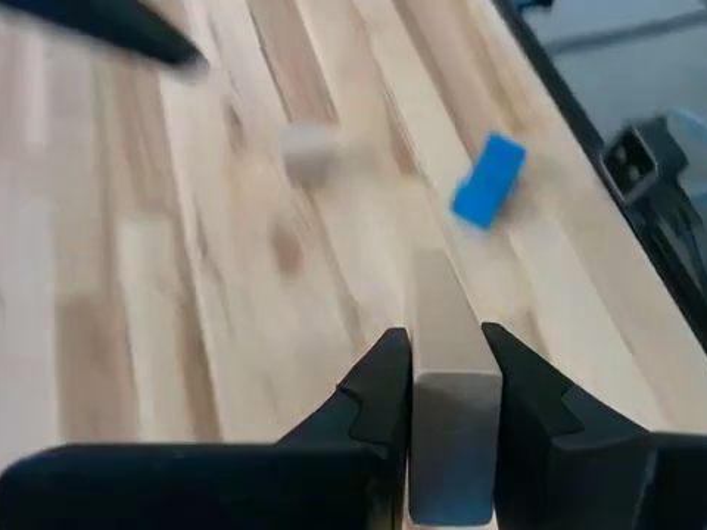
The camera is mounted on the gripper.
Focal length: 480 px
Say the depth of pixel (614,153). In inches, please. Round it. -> 13 in.
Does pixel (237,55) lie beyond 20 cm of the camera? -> Yes.
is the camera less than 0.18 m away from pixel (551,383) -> Yes.
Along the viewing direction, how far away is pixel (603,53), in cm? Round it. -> Roughly 158 cm from the viewpoint.
